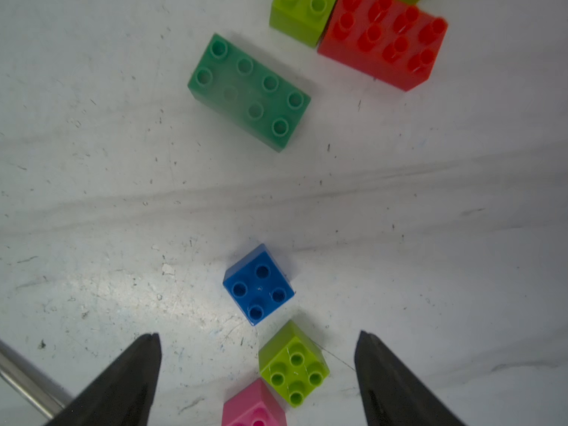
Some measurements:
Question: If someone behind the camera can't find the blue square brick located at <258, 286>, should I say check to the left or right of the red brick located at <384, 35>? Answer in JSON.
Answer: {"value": "left"}

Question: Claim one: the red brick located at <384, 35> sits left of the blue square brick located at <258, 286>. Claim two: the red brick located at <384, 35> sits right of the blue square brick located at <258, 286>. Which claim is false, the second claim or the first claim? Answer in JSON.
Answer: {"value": "the first claim"}

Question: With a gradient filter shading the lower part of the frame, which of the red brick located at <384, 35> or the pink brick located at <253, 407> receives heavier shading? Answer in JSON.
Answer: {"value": "the pink brick"}

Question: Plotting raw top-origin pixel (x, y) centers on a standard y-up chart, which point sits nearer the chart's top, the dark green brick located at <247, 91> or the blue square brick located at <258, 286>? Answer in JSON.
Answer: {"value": "the blue square brick"}

